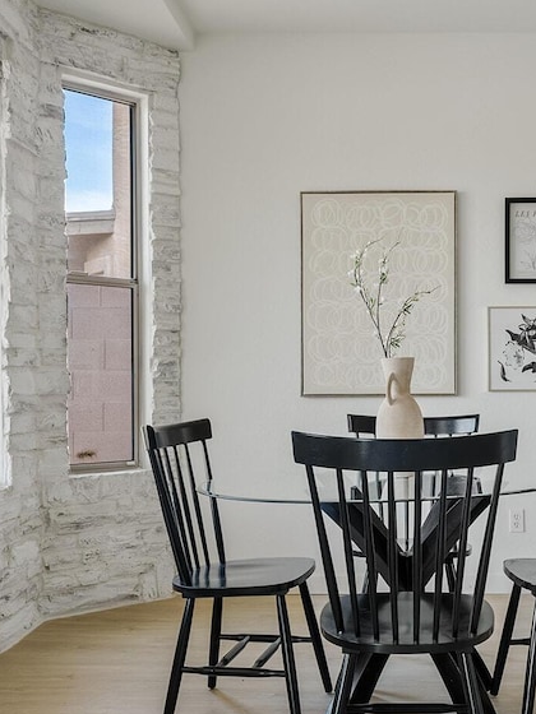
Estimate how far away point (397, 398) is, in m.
2.623
